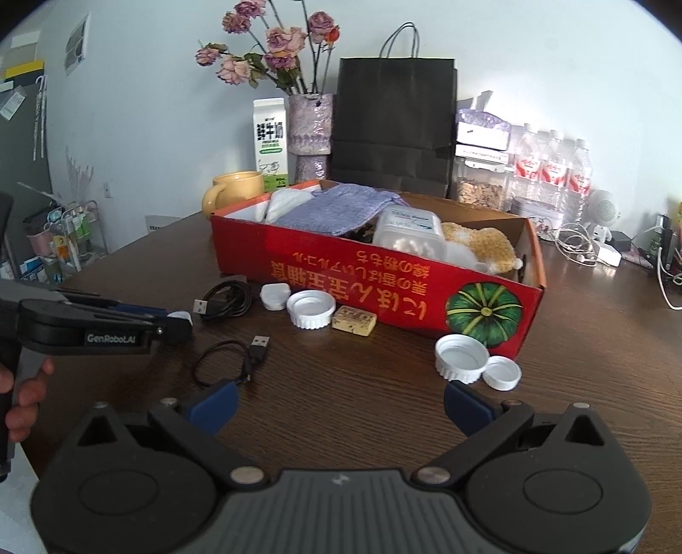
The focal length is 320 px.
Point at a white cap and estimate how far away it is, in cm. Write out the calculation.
Position in the image: (311, 308)
Endpoints: (287, 310), (335, 310)
Apparent span = 335 - 287 = 48 px
Physical span ≈ 4.1 cm
Distance from the camera = focal length * physical span / apparent span = 320 * 4.1 / 48 = 27.3 cm
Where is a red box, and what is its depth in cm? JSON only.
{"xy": [427, 297], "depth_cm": 24.1}
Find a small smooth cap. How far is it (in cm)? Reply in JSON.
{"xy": [503, 372], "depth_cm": 21.3}
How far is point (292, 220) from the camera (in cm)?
28.9
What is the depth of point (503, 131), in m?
0.460
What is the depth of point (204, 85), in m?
0.775
